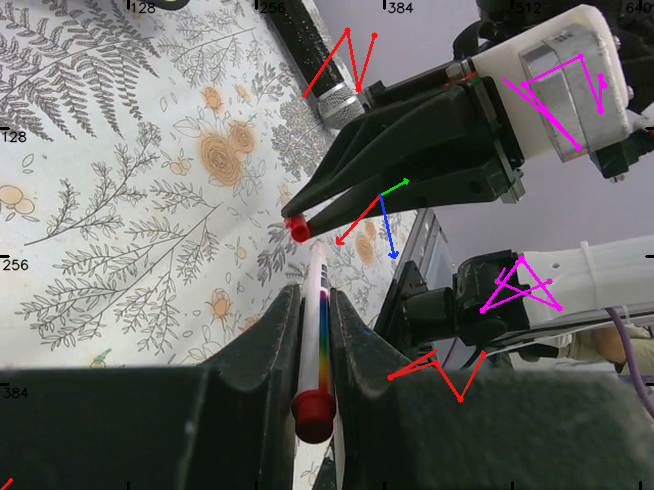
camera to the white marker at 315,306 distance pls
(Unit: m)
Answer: 0.133m.
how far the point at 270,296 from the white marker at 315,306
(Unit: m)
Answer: 0.191m.
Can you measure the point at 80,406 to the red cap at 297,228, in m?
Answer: 0.205m.
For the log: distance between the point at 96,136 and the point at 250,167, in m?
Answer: 0.133m.
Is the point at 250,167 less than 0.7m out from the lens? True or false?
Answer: True.
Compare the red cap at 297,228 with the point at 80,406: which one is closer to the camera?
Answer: The point at 80,406.
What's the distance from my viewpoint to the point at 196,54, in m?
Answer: 0.330m.
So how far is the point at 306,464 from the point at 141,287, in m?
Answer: 0.181m.
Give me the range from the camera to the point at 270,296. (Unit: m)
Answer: 0.319m.
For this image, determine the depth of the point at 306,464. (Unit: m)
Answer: 0.298m.
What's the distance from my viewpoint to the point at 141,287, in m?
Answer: 0.231m.
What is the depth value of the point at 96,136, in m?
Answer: 0.235m.
